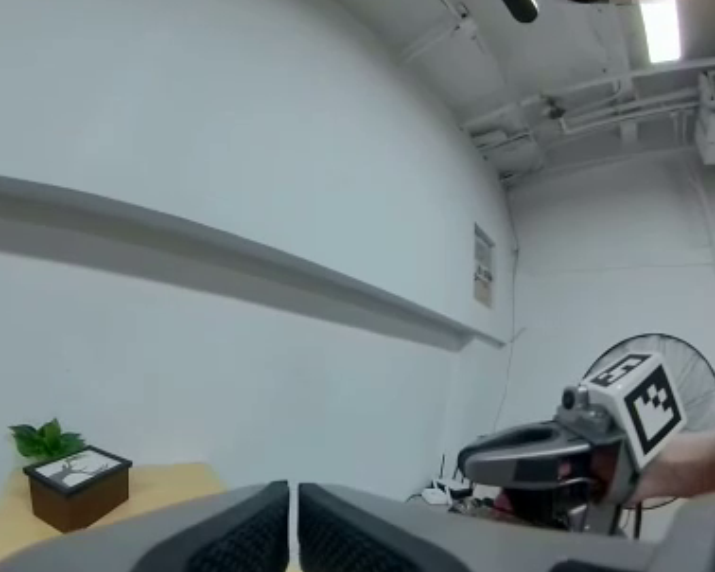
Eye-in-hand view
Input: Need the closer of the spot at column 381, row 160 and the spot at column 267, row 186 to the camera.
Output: In the comparison between the spot at column 381, row 160 and the spot at column 267, row 186, the closer to the camera is the spot at column 267, row 186.
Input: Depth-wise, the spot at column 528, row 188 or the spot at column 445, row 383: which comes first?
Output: Comparing how far the spot at column 528, row 188 and the spot at column 445, row 383 are from the camera, the nearer is the spot at column 445, row 383.
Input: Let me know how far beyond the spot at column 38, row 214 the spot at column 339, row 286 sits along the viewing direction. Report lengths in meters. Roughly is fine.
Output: In this image, the spot at column 339, row 286 is behind the spot at column 38, row 214 by roughly 0.8 m.
